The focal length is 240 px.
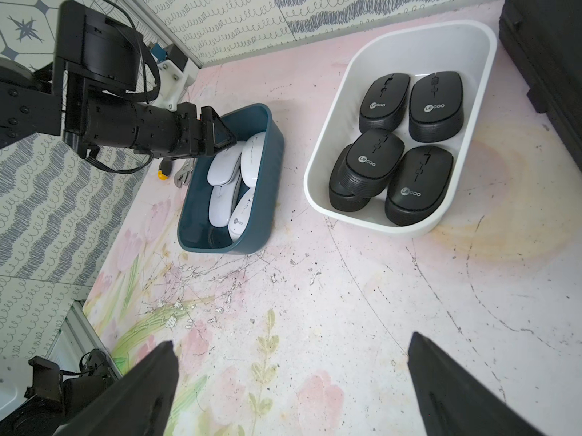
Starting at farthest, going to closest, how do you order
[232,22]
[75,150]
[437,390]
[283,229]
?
[232,22]
[283,229]
[75,150]
[437,390]

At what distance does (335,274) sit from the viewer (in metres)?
0.318

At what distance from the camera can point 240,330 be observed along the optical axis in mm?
365

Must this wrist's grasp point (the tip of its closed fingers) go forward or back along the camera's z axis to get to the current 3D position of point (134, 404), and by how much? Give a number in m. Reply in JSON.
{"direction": "back", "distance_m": 0.023}

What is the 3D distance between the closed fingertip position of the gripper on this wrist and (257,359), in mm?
277

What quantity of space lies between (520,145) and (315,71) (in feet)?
1.121

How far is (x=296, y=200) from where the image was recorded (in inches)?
15.34

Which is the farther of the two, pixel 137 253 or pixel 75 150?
pixel 137 253

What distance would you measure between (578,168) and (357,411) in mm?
311

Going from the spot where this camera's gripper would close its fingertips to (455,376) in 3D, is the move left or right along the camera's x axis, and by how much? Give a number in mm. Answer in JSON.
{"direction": "right", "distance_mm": 47}

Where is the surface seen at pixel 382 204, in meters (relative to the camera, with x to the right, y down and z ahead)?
(0.116, -0.016, 0.309)

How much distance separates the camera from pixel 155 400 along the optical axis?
0.084 meters

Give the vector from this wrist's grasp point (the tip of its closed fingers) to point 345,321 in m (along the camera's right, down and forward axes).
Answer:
(0.065, 0.066, 0.198)

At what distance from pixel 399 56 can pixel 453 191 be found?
217mm

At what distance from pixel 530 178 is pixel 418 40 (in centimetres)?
19.9

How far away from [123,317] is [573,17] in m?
0.774

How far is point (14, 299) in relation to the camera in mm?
566

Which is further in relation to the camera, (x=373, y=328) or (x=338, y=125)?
(x=338, y=125)

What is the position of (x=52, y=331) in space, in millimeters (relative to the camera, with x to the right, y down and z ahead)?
(-617, 274, 636)

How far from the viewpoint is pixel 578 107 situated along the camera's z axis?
0.203m

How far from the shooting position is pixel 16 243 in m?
0.548

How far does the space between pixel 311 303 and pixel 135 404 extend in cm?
26.4

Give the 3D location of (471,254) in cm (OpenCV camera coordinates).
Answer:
(18.7, 3.5, 25.3)

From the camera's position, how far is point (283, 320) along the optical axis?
1.098 feet

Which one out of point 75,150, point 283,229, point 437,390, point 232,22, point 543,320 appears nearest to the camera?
point 437,390

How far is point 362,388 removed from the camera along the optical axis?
0.265 meters

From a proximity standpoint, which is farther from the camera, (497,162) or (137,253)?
(137,253)
